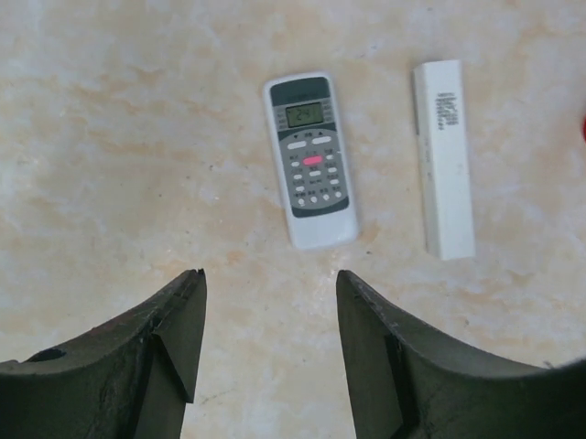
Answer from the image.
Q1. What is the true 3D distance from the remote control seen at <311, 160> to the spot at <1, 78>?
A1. ~24.2 cm

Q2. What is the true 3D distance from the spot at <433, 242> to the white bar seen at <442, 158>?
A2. ~6.7 cm

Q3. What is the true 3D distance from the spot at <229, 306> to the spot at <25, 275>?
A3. ~16.2 cm

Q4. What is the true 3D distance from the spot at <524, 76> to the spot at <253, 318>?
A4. ~30.1 cm

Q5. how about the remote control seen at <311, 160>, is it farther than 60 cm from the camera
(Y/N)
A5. N

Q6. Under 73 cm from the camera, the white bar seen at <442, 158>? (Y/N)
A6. Y

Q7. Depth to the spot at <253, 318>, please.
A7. It's 32.3 cm away.

